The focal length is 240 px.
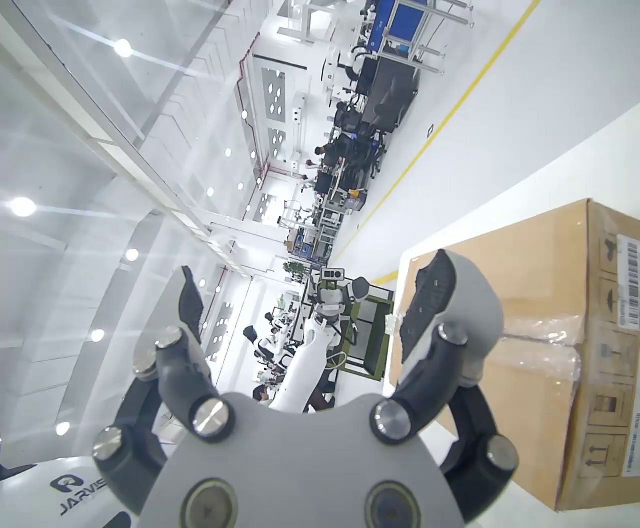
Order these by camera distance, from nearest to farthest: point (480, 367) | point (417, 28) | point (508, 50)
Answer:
point (480, 367) → point (508, 50) → point (417, 28)

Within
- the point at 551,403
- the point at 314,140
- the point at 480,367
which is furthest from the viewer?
the point at 314,140

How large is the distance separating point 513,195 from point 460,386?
0.544 metres

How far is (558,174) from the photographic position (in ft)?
1.189

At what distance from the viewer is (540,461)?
16.6 cm

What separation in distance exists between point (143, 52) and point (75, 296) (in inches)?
153.74

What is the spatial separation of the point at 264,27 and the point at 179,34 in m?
2.414

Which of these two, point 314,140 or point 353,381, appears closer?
point 353,381

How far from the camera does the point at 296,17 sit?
484.9 centimetres

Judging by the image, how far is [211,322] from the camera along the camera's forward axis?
7.018 metres

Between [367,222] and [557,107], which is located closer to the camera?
[557,107]

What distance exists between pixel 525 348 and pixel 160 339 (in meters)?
0.287

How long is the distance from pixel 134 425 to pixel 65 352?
5510 mm

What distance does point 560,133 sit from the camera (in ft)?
3.618

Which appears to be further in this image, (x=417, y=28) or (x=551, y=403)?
(x=417, y=28)

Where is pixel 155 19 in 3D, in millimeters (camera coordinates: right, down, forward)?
(-2363, -3581, 3256)

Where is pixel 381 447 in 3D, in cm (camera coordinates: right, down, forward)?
(1.6, 4.4, 5.2)

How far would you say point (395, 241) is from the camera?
2.894m

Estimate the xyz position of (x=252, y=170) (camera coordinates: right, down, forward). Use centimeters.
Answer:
(-175.2, -251.0, 701.4)

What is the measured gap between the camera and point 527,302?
8.57 inches

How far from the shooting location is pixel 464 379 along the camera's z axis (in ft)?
0.238

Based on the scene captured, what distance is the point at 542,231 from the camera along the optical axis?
0.224 metres

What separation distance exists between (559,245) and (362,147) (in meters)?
5.094
